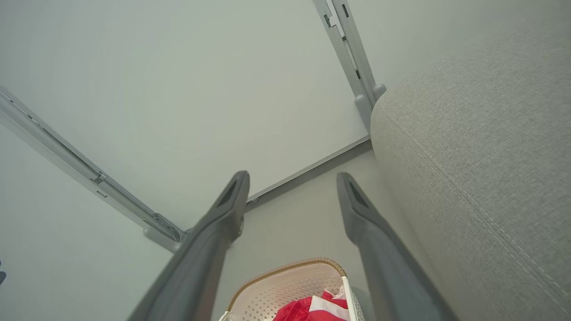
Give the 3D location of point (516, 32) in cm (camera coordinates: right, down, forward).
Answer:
(35.1, -19.4, 31.0)

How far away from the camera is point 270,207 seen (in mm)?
945

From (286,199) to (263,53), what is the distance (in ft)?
1.847

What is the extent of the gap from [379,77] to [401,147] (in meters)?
0.456

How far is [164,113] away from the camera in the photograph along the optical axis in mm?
733

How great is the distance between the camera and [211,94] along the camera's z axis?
2.325 ft

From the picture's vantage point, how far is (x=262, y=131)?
30.90 inches

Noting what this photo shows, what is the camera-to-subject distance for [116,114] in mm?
722

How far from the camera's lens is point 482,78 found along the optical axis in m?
0.290

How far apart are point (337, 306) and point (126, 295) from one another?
2.204 feet

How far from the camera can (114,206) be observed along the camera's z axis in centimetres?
77.4

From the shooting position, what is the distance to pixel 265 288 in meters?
0.517

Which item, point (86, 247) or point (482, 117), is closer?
point (482, 117)

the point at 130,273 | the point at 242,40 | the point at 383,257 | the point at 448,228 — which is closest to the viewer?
the point at 383,257

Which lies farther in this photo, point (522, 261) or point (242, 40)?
point (242, 40)

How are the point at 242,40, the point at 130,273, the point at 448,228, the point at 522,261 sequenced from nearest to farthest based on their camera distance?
the point at 522,261, the point at 448,228, the point at 242,40, the point at 130,273

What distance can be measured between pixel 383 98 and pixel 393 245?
0.438m

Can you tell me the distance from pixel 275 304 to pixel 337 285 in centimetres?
16.9

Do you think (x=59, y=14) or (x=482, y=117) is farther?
(x=59, y=14)

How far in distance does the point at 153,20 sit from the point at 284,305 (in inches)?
33.09

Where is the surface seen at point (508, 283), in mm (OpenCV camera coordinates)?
(188, 104, 173)

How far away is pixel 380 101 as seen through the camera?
455 mm

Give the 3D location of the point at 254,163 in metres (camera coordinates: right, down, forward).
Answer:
(-0.121, 0.014, 0.850)
